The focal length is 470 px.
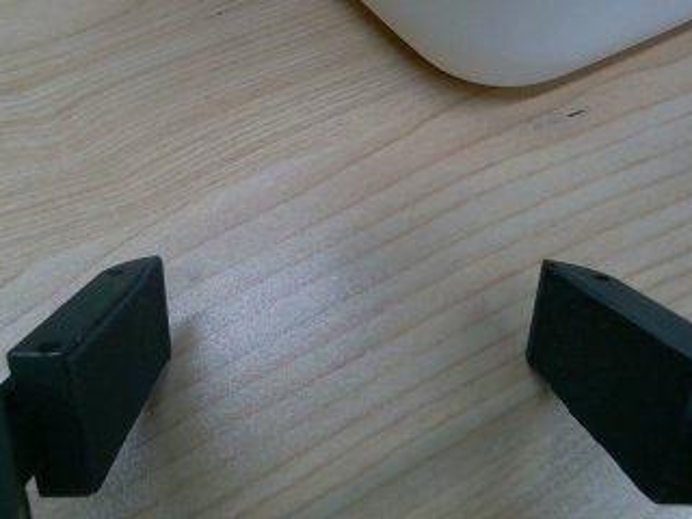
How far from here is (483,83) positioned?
139mm

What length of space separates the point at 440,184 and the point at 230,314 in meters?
0.065

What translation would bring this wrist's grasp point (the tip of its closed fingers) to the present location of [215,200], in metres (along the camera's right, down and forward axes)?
(-0.033, -0.023, 0.007)

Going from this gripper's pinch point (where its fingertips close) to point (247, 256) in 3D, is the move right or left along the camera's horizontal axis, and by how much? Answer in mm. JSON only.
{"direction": "left", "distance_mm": 23}

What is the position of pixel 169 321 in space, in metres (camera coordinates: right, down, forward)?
(-0.041, 0.014, 0.105)

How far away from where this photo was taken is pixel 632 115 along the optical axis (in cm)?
14.5

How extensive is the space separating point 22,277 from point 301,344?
0.069 metres

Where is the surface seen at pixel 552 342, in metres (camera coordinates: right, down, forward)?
(0.036, 0.015, 0.086)

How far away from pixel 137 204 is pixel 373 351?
71 millimetres

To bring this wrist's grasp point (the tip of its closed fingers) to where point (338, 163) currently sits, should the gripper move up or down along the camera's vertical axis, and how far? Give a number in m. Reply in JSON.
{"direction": "up", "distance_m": 0.034}

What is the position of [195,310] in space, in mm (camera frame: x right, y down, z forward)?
(-35, 12, 107)

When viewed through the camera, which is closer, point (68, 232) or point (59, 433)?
point (59, 433)

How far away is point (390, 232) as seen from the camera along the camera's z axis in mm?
120

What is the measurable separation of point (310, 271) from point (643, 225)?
0.086 metres

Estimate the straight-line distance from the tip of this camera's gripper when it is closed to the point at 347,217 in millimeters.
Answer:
20

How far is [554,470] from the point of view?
98 mm

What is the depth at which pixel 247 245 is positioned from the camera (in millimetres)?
115

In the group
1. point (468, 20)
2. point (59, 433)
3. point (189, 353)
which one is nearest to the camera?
point (59, 433)

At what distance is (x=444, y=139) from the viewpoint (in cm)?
13.6

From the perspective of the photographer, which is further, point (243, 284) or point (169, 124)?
point (169, 124)

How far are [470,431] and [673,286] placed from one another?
6.3 cm

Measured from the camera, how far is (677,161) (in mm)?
138

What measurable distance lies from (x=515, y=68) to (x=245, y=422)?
11.5 centimetres

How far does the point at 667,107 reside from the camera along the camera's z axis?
0.484 feet

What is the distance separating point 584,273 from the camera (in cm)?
8.2

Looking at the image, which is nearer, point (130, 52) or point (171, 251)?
point (171, 251)

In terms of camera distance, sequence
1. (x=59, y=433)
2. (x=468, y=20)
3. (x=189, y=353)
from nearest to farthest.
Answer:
1. (x=59, y=433)
2. (x=189, y=353)
3. (x=468, y=20)
